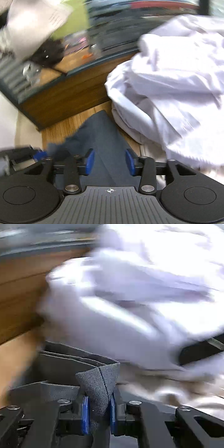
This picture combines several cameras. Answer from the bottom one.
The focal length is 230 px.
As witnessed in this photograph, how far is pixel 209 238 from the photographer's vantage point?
0.378m

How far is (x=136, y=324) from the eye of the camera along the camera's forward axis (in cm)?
30.1

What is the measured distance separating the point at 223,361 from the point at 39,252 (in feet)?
0.988

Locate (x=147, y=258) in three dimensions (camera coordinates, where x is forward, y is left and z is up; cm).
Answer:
(31.7, -5.2, 10.9)

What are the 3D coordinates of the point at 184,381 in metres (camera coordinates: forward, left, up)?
(0.336, -0.109, -0.068)

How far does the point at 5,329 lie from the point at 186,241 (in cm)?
32.4

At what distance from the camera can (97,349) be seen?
1.035ft

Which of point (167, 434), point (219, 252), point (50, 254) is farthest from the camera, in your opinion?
point (219, 252)

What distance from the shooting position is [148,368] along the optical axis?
0.328 meters

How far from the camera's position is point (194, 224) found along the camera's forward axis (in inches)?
15.62

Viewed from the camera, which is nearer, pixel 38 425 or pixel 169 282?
pixel 38 425

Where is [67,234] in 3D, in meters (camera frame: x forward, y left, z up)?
(0.311, 0.063, 0.147)

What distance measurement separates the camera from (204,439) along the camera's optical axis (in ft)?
0.222

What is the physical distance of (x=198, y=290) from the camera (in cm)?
33.4

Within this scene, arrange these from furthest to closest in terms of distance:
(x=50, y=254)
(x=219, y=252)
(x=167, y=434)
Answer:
(x=219, y=252), (x=50, y=254), (x=167, y=434)

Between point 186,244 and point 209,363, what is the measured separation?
0.198 meters

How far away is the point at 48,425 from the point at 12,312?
9.89 inches

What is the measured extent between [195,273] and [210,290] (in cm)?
4.4

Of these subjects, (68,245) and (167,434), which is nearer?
(167,434)

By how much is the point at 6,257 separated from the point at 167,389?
0.275 metres

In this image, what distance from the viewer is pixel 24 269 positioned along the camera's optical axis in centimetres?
26.4

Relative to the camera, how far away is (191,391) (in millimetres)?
342

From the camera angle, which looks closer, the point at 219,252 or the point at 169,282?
the point at 169,282
